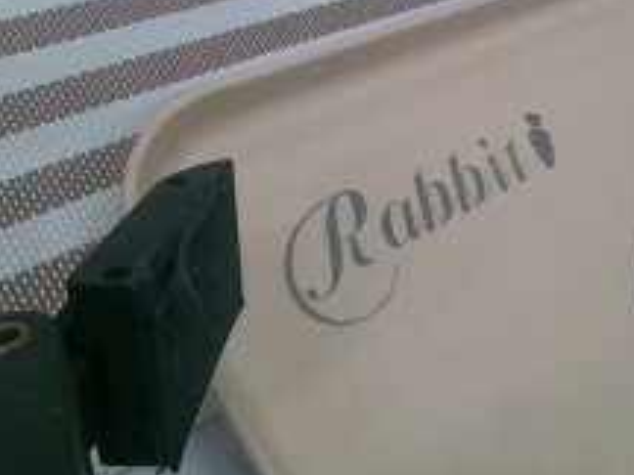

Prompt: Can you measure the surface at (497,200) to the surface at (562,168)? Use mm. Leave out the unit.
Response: 29

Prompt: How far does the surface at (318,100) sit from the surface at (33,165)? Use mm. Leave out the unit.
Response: 75

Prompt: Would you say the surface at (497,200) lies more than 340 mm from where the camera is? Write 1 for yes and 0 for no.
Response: 0

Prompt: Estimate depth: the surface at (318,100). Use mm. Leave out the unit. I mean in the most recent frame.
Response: 181

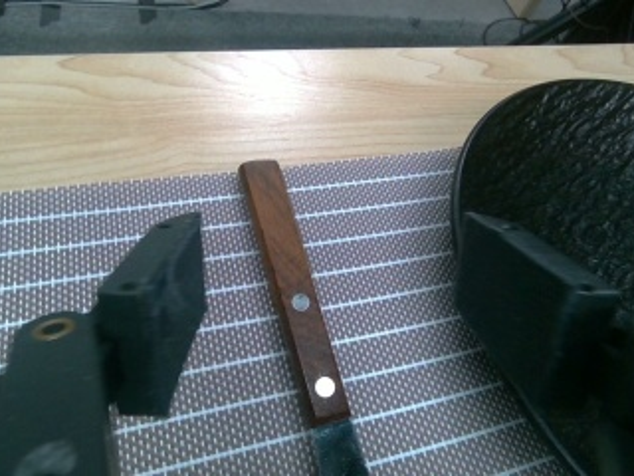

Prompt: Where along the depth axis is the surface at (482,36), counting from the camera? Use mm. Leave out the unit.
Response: 1488

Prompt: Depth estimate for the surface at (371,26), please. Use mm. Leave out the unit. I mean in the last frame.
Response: 1394

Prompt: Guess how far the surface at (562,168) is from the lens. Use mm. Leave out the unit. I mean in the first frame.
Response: 193

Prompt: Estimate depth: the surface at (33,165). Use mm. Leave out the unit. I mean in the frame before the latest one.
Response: 158

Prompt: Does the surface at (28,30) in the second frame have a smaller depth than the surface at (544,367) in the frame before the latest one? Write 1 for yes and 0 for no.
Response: 0

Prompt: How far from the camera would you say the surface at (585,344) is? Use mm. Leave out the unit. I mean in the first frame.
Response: 169

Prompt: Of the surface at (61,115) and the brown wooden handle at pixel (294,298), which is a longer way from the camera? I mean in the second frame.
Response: surface at (61,115)

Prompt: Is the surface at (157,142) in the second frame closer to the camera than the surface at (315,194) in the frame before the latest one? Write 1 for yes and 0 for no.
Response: 0

